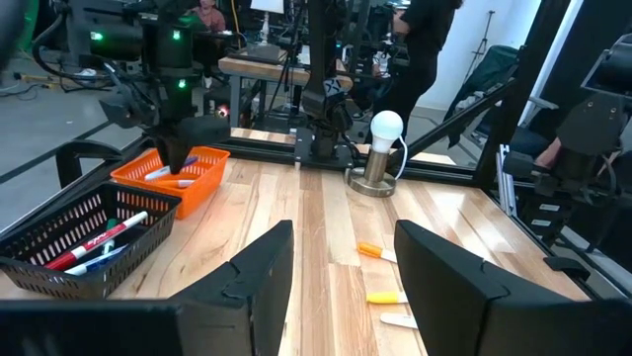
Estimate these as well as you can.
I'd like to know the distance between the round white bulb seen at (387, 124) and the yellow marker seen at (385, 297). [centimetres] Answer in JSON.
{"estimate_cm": 31.1}
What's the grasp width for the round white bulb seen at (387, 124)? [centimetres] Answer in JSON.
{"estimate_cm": 5.5}
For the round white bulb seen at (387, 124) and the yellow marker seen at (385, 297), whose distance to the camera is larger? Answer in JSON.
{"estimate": "round white bulb"}
